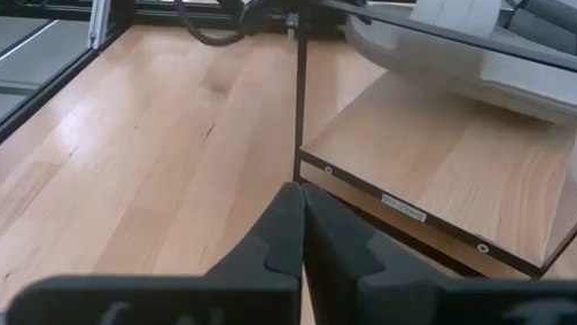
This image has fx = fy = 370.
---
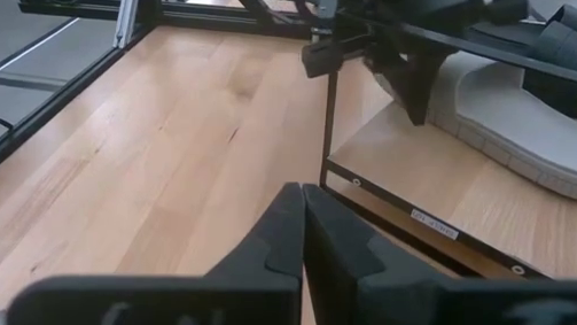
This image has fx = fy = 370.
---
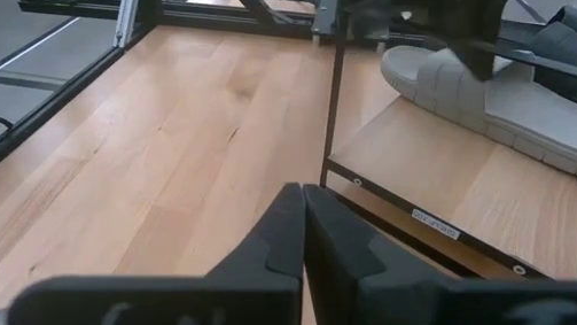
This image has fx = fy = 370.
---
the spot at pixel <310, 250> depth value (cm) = 8.9
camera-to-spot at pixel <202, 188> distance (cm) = 36.2
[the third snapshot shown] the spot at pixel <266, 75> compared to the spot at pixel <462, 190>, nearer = spot at pixel <462, 190>
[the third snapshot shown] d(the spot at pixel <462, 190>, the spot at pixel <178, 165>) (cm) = 26.7
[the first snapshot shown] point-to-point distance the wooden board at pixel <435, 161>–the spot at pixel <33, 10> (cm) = 75.3
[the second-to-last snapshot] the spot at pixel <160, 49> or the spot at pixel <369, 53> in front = spot at pixel <369, 53>
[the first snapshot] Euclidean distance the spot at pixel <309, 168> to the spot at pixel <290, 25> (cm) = 34.0
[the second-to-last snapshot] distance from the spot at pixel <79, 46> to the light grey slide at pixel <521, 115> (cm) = 296.5
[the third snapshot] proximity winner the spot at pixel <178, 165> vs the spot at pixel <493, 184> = spot at pixel <493, 184>
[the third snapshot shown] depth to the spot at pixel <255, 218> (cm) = 33.8
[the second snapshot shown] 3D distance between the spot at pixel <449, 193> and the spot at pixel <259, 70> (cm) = 33.9
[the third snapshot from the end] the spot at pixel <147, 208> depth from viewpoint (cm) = 33.8
